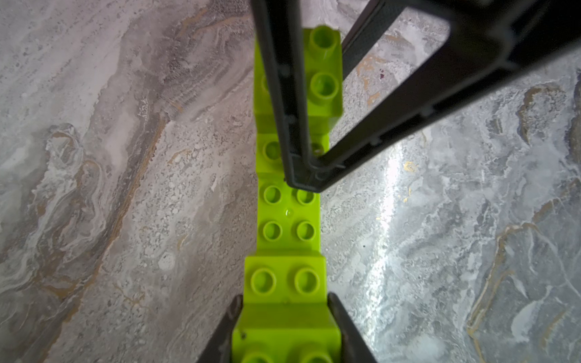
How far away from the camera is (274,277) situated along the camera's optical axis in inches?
3.32

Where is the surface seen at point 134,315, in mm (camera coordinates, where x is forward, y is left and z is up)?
(138, 95, -76)

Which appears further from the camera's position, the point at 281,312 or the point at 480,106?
the point at 480,106

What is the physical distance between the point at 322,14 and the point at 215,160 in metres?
0.130

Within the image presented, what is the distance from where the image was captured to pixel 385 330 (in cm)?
15.0

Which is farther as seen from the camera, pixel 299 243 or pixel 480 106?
pixel 480 106

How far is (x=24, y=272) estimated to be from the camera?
136 millimetres

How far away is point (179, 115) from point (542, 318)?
277 millimetres

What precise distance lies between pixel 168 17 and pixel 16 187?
144 millimetres

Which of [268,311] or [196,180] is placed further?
[196,180]

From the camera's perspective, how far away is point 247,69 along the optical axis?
0.526ft

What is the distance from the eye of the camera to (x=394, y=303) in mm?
152

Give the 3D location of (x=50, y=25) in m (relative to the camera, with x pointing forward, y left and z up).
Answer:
(0.152, 0.168, 0.102)

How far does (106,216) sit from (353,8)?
22.1 centimetres

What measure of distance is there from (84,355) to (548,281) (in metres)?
0.302

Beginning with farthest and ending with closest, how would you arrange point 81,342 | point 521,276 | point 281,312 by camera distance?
point 521,276
point 81,342
point 281,312

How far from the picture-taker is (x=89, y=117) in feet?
0.486

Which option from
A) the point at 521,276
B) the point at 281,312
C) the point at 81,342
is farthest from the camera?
the point at 521,276

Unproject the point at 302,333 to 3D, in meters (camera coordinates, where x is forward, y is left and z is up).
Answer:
(0.067, -0.003, -0.041)

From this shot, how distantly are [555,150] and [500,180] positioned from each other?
5.2cm

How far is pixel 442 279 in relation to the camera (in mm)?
156

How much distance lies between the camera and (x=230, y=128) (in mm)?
155

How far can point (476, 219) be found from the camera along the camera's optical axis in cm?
16.3
